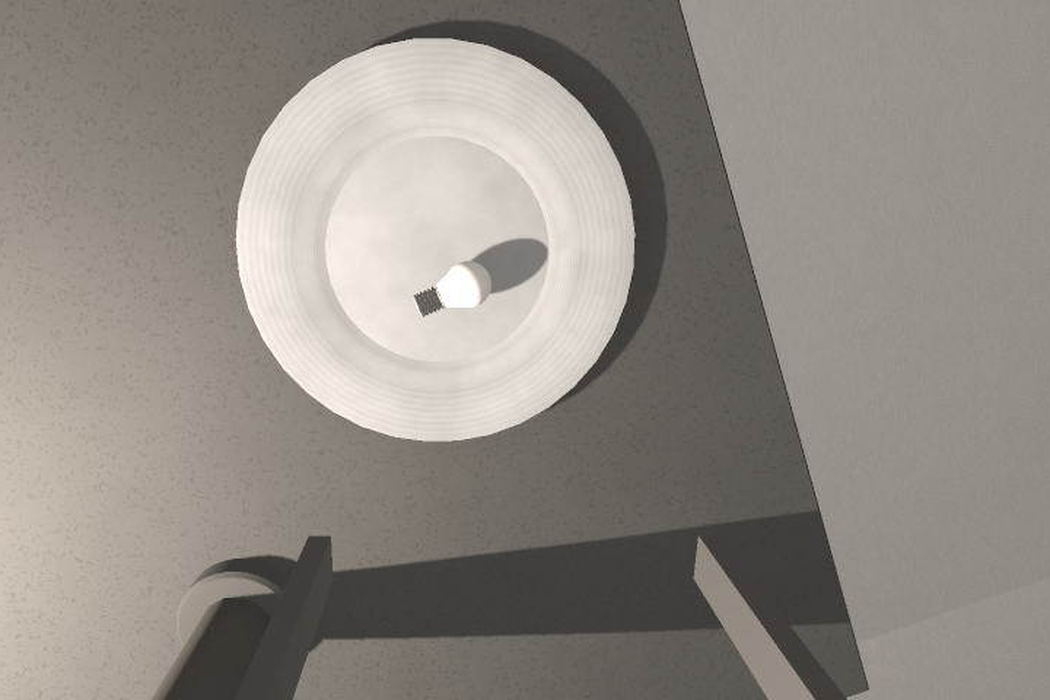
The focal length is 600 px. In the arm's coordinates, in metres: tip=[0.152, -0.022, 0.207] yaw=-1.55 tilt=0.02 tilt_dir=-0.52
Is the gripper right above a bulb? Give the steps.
Bulb: pixel (457, 289)
Going straight down, the gripper lands at: (472, 311)
Error right in the picture ≈ -0.010 m
Error up in the picture ≈ 0.018 m
Picture right, in the arm's axes = (cos(yaw), sin(yaw)) = (cos(-1.55), sin(-1.55)) = (0.021, -1.000)
Picture up, in the arm's axes = (-sin(yaw), cos(yaw)) = (1.000, 0.021)
Move = error right * picture right + error up * picture up = -0.010 * (0.021, -1.000) + 0.018 * (1.000, 0.021) = (0.018, 0.010) m
Goal = tip + move = (0.152, -0.022) + (0.018, 0.010) = (0.170, -0.012) m
Distance to move = sqrt(0.018^2 + 0.010^2) = 0.021 m
Lined up (within 0.02 m)? 0.021 >= 0.02, so no
